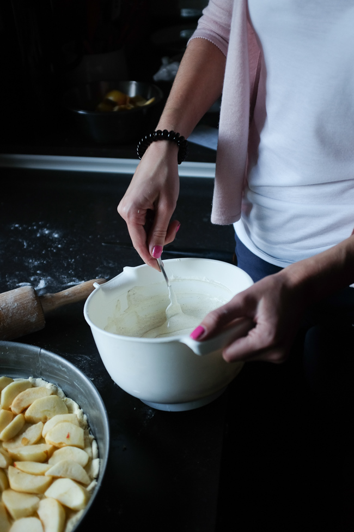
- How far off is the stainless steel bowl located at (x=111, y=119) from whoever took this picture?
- approx. 164.6 centimeters
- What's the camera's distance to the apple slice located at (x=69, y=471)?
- approx. 82.5 centimeters
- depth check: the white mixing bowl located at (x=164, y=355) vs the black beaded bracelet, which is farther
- the black beaded bracelet
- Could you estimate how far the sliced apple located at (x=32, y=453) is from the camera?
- approx. 84.8 centimeters
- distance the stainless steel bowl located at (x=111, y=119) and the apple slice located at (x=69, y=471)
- approx. 103.1 centimeters
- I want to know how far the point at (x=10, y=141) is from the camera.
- approx. 180.8 centimeters
